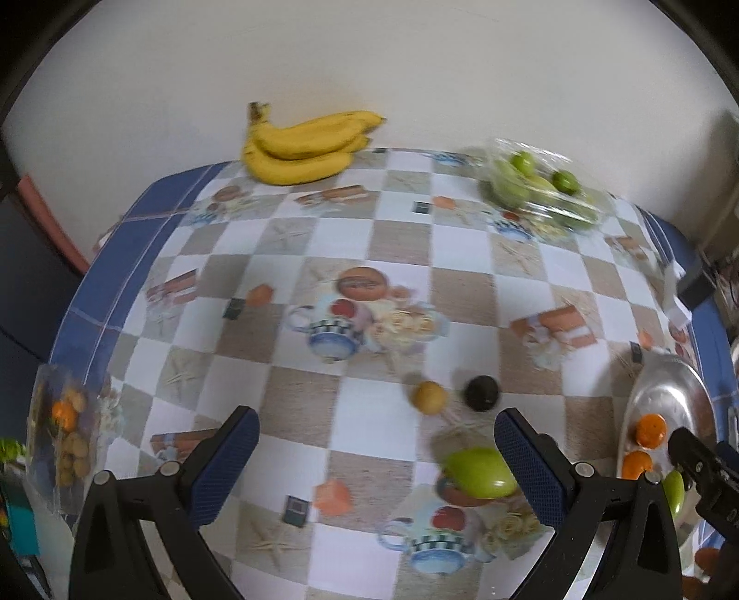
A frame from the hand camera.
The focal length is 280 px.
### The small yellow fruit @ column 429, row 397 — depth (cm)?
20.0 cm

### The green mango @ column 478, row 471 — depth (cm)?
16.2 cm

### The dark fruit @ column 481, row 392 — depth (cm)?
19.9 cm

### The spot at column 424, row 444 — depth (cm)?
20.3 cm

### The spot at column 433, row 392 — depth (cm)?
20.1 cm

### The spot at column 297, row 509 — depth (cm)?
18.0 cm

